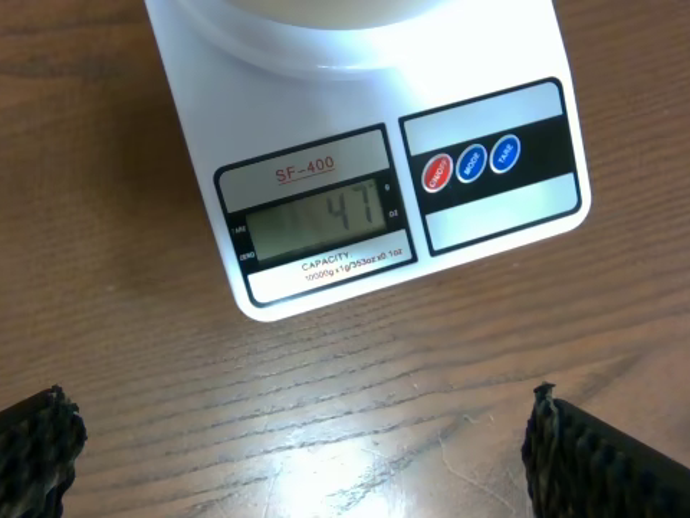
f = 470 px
is point (x=370, y=215) nearer to camera compared to point (x=630, y=344)
Answer in JSON.
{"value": true}
For point (x=661, y=405) and the scale @ (x=204, y=87), which is farther from the camera? Answer in JSON.
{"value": "point (x=661, y=405)"}
Is point (x=513, y=61) less than 0.08 m from the camera? Answer in JSON.
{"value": false}
Point (x=138, y=279) — depth in metres? Answer in JSON.
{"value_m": 0.183}
Find out if point (x=430, y=235) is farther than 0.3 m from the camera
Answer in JSON.
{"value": false}
Report the depth value at point (x=226, y=360). (in metres) Answer in JSON.
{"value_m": 0.189}
